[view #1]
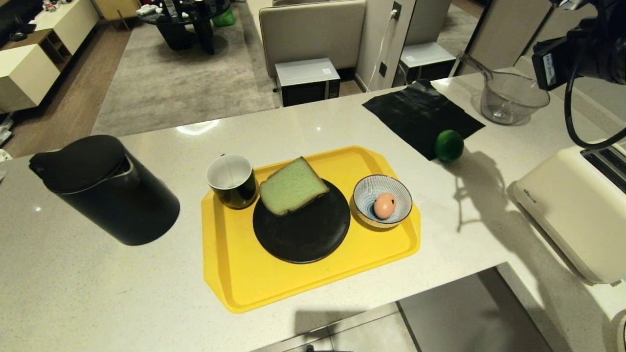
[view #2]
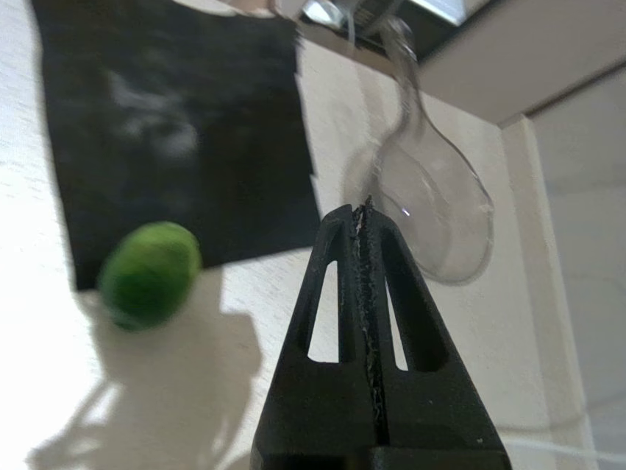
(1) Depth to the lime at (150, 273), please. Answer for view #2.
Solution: Somewhere near 299 mm.
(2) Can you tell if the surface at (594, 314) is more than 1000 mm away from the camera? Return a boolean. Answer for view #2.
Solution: false
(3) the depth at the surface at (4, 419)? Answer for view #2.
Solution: 291 mm or so.
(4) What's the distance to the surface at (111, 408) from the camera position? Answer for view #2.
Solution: 326 mm.
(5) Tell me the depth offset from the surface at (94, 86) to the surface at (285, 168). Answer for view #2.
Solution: Around 85 mm, I think.
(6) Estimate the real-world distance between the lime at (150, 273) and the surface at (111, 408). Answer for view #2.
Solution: Close to 109 mm.
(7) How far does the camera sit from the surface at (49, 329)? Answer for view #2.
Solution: About 319 mm from the camera.
